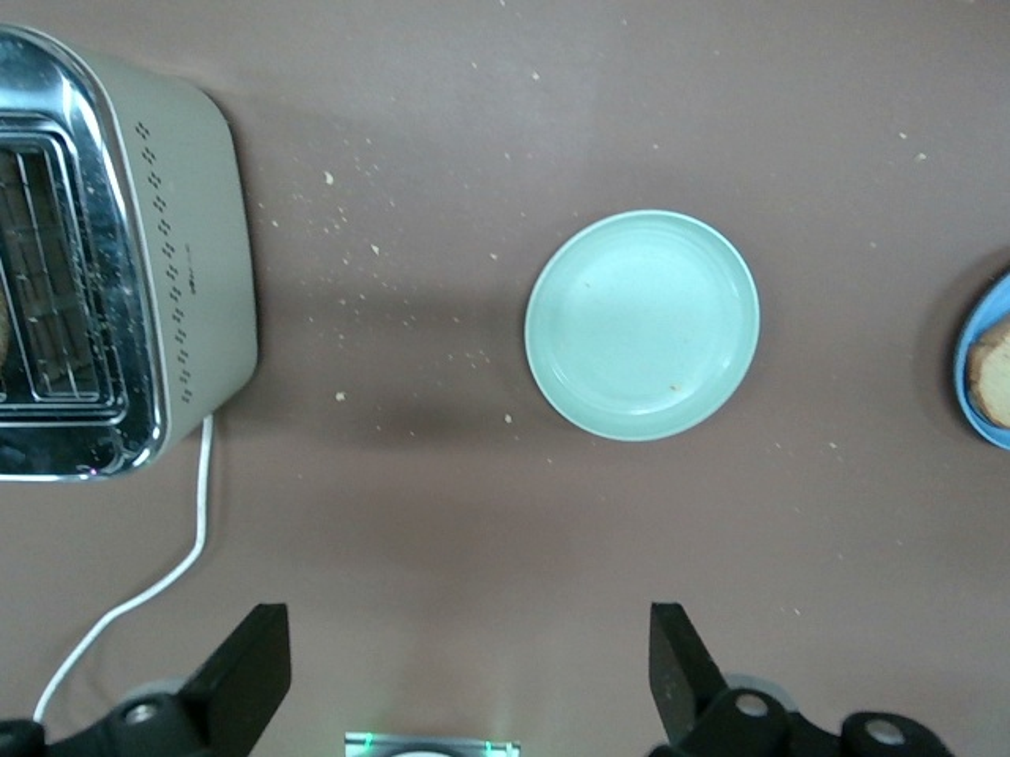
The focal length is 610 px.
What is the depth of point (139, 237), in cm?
33.3
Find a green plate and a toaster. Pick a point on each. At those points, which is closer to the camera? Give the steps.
Green plate: pixel (643, 314), depth: about 53.1 cm
Toaster: pixel (128, 303), depth: about 33.5 cm
Compare the depths: 33.5 < 53.1
Answer: toaster
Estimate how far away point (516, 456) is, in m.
0.573
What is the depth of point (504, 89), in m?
0.474
